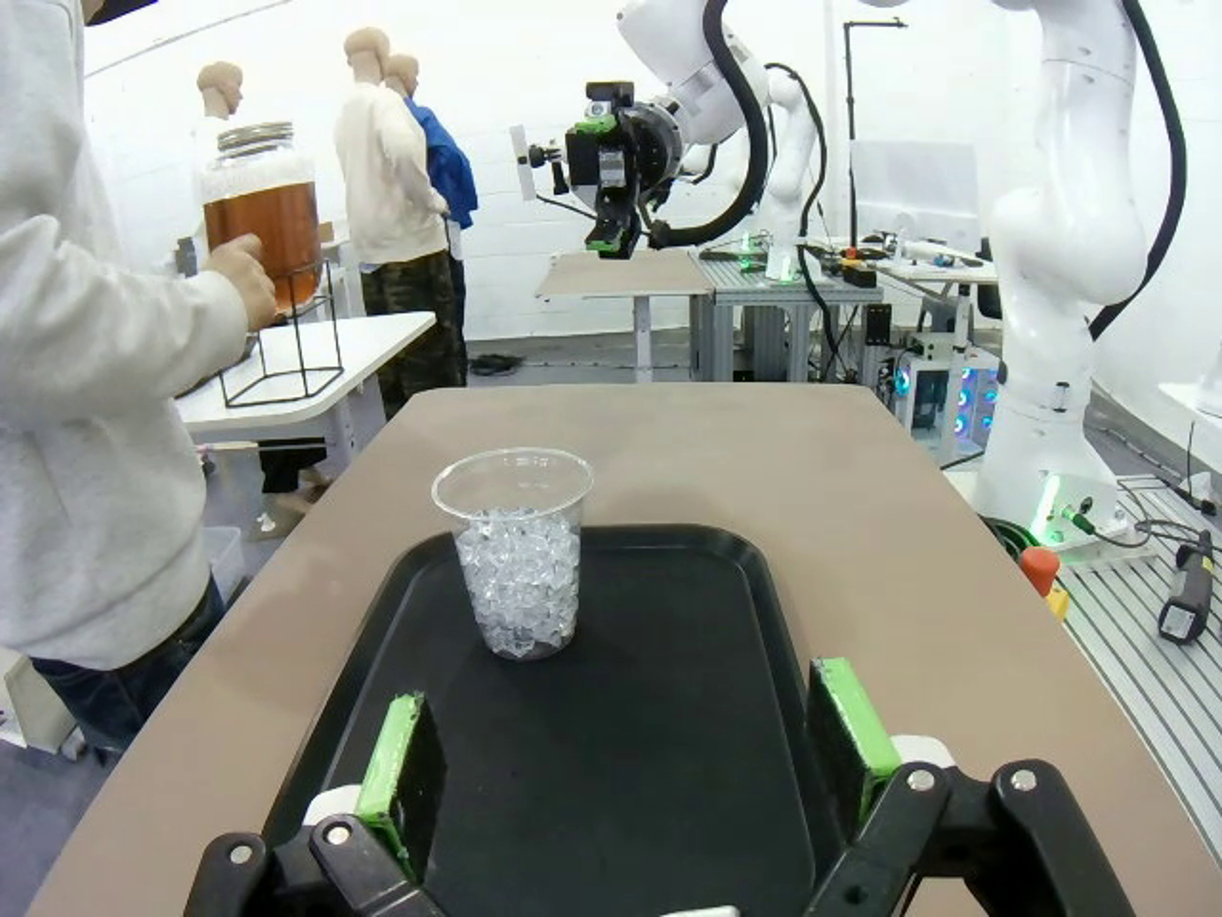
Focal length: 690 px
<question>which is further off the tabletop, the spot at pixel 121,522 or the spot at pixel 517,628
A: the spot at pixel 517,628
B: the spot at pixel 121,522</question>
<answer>B</answer>
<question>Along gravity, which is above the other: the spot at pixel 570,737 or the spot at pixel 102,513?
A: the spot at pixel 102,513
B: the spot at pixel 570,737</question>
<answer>A</answer>
